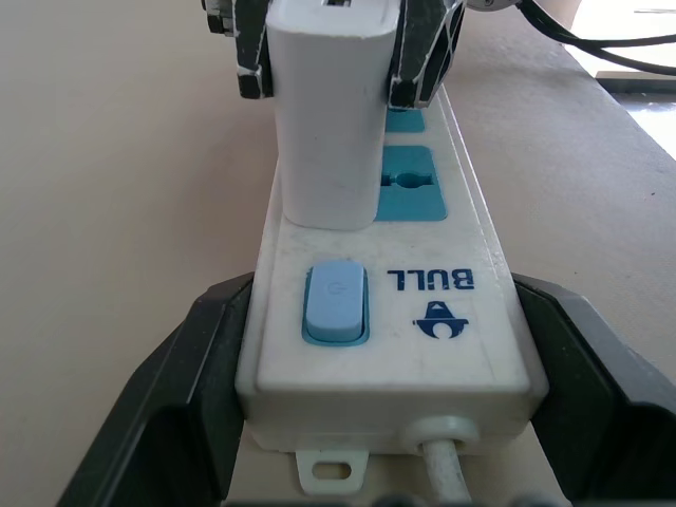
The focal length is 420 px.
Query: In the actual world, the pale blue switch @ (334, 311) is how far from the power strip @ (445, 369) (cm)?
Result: approximately 2.3 cm
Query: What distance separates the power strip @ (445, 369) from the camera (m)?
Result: approximately 0.076 m
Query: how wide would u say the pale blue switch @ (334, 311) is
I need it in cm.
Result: approximately 1.1 cm
